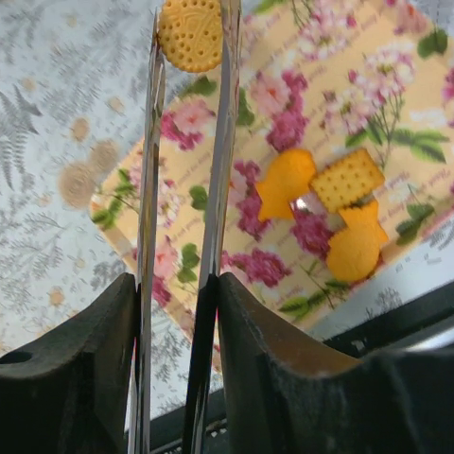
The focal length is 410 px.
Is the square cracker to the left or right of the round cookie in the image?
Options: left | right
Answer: right
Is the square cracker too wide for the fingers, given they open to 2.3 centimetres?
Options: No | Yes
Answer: Yes
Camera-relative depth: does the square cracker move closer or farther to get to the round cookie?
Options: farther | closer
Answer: closer
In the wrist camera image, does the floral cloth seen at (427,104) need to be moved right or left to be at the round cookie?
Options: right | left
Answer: left
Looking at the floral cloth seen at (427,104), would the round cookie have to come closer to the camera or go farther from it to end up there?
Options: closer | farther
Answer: farther
